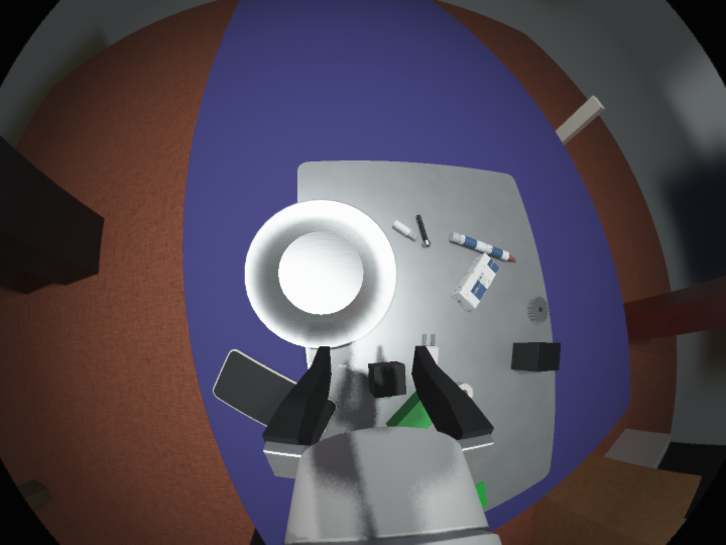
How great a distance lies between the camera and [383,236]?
0.327 m

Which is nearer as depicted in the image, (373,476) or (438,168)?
(373,476)

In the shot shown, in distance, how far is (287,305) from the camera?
299 mm

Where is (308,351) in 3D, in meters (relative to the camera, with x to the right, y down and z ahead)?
(-0.068, 0.097, 0.296)

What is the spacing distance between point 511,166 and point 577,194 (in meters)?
0.249

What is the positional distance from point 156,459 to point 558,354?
1455mm

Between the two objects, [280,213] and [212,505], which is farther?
[212,505]

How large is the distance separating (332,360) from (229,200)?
26.8cm

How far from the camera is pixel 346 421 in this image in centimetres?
28.2

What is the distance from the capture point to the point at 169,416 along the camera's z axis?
2.347 feet

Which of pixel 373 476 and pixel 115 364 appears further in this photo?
pixel 115 364

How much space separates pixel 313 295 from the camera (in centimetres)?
31.0

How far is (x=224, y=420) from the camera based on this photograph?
0.841 feet

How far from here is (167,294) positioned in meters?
0.836

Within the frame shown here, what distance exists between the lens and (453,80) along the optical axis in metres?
0.488

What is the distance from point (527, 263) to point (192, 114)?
5.675 ft

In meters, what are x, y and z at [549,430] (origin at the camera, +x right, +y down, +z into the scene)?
(0.346, 0.294, 0.316)
